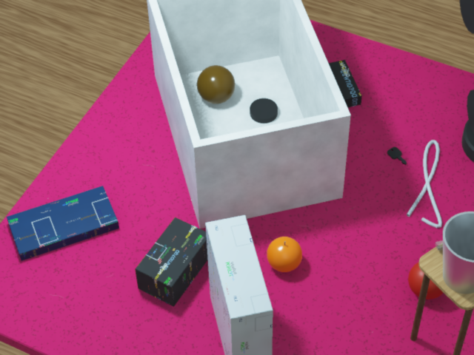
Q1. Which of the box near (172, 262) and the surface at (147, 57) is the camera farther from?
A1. the surface at (147, 57)

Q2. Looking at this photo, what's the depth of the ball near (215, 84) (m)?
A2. approximately 2.03 metres

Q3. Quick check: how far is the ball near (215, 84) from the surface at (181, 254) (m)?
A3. approximately 0.38 metres

